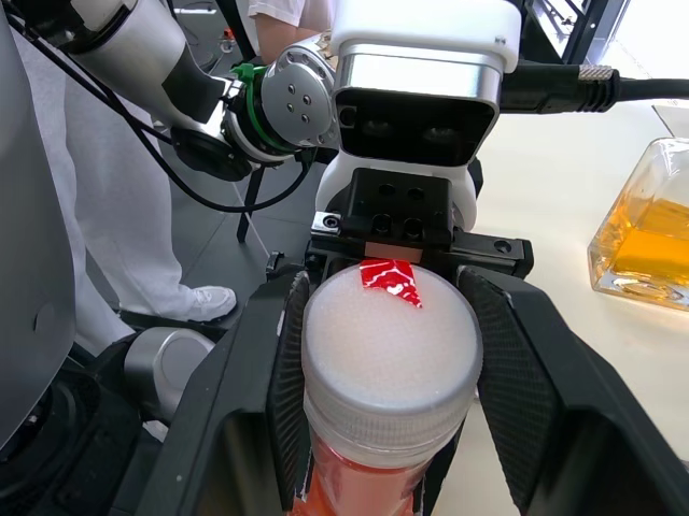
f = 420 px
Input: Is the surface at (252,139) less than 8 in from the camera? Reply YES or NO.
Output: NO
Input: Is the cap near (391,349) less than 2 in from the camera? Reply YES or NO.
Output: NO
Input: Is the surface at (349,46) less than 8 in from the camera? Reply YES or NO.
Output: YES
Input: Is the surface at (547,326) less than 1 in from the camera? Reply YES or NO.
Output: NO
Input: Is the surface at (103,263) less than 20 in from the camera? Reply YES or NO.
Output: NO
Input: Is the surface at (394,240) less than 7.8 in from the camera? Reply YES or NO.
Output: YES
